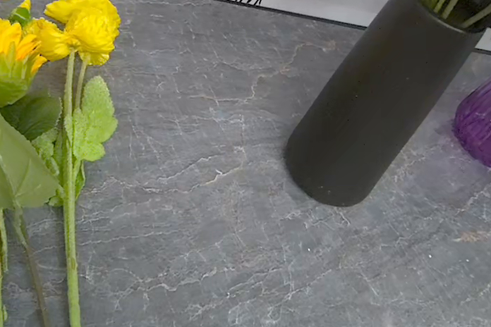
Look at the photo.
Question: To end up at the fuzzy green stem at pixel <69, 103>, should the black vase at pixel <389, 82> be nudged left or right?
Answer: left

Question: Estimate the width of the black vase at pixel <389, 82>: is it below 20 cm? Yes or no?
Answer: yes

